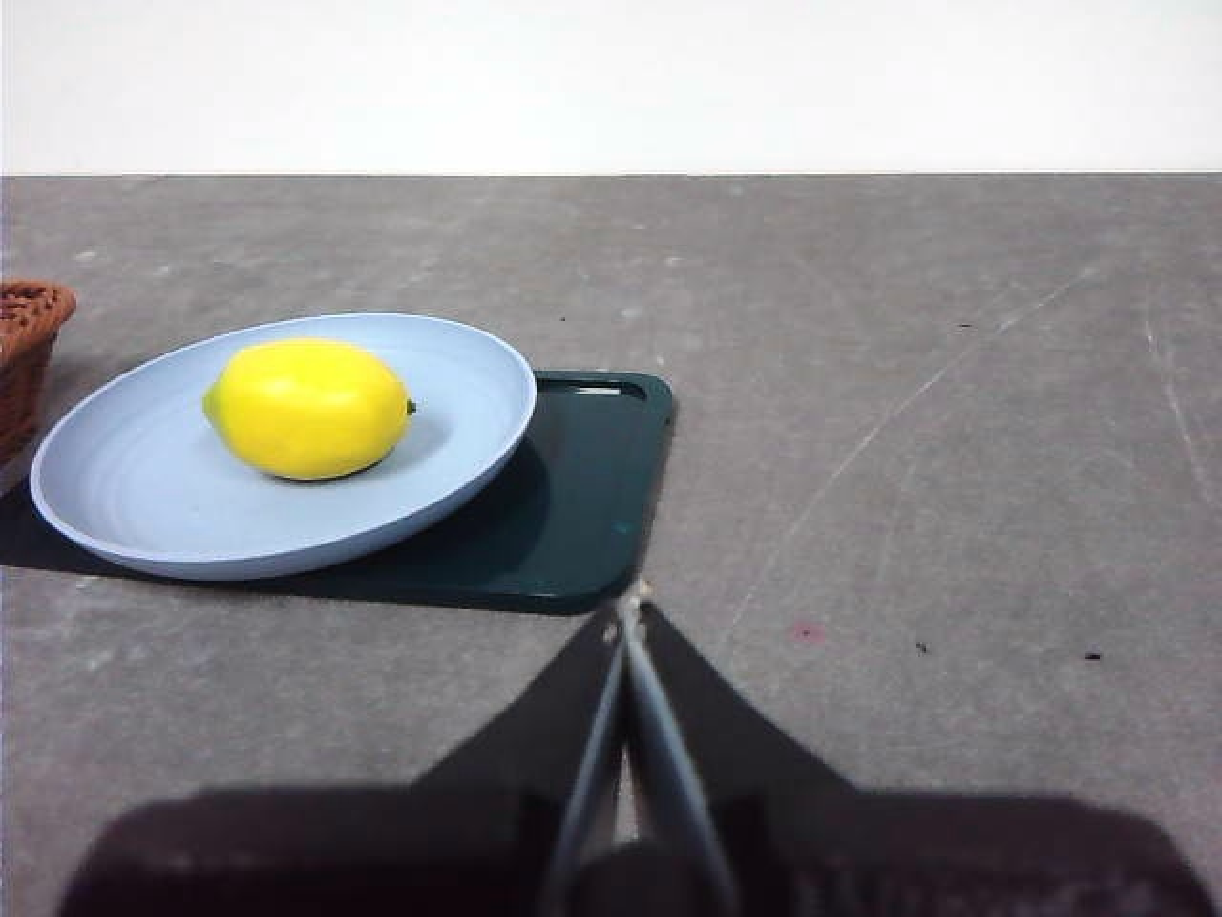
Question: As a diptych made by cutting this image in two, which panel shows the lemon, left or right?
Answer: Left

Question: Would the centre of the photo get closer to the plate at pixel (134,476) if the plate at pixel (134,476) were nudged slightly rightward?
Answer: Yes

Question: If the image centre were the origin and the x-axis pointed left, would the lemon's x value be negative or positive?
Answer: Positive

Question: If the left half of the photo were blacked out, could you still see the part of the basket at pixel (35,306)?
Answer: No

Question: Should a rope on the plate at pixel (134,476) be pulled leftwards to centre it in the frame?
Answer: No

